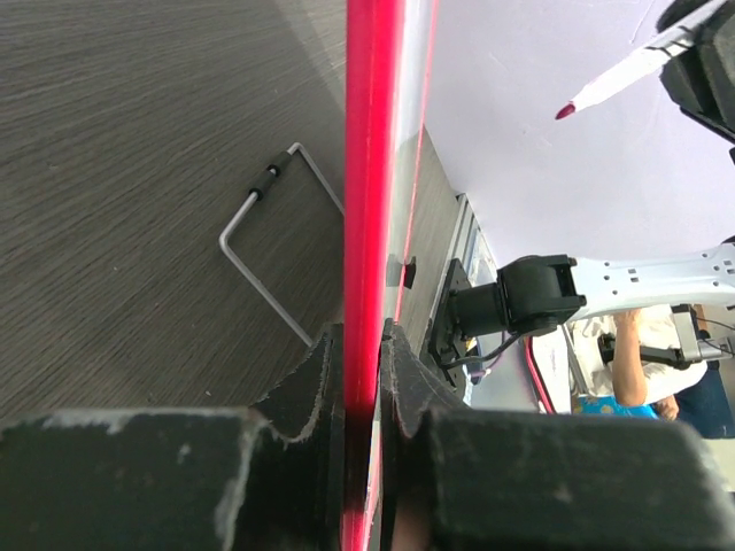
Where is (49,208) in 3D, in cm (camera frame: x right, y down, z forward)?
(-13.6, -3.0, 19.1)

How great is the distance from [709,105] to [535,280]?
32.1 cm

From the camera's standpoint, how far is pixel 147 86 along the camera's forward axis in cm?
25.4

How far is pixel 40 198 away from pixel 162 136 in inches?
3.26

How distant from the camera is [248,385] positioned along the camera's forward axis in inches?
10.36

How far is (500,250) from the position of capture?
2.820 feet

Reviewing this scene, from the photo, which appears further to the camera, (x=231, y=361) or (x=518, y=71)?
(x=518, y=71)

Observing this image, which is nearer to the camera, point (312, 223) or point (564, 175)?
point (312, 223)

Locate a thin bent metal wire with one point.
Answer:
(237, 215)

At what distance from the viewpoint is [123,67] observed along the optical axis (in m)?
0.242

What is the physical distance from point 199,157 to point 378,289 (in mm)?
232

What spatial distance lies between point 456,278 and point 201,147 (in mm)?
423

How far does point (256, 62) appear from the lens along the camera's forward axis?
0.354 metres

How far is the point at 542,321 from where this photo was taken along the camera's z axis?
1.639 ft

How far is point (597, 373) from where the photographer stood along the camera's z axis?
150.0cm

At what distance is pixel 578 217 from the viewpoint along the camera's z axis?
78.6cm

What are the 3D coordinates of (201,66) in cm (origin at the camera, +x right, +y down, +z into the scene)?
(-11.1, -14.1, 29.7)

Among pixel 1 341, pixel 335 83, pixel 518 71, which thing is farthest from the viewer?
pixel 518 71
